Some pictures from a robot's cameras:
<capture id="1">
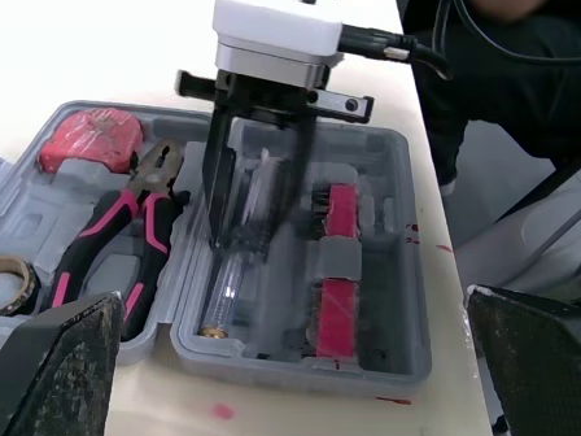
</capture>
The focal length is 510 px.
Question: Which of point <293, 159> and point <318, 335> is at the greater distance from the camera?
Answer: point <293, 159>

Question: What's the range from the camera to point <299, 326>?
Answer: 9.5 in

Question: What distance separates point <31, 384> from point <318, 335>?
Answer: 6.9 in

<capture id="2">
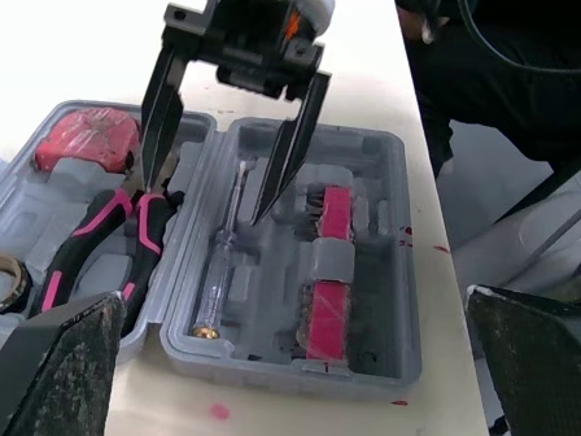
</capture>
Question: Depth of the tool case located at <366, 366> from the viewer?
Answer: 9.0 in

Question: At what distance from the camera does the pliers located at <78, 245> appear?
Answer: 10.0 in

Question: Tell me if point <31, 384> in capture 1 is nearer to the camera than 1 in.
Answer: no

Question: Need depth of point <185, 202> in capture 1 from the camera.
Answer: 11.1 in

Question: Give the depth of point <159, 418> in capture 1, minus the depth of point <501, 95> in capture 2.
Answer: -27.3 in

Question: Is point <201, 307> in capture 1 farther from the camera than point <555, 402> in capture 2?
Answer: yes

